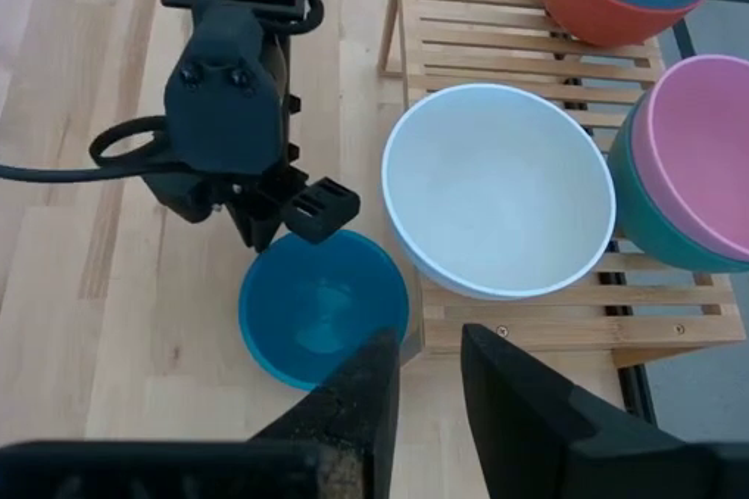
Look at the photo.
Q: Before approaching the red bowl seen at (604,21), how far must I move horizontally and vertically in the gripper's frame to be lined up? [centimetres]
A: 16.9 centimetres to the right, then 10.4 centimetres up
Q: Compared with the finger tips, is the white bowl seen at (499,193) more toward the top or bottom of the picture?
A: Top
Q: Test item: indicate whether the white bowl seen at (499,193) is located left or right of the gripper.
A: Right
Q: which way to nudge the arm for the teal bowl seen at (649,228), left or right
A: Right
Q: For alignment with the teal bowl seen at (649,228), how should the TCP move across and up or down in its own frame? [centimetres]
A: 16.4 centimetres to the right, then 3.5 centimetres down
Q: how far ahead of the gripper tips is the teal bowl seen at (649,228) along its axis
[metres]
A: Roughly 0.207 metres
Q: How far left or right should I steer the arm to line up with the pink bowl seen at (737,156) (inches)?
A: 10.0 inches to the right
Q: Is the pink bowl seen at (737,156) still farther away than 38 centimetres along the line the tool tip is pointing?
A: No
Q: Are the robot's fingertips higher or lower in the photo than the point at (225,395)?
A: Higher
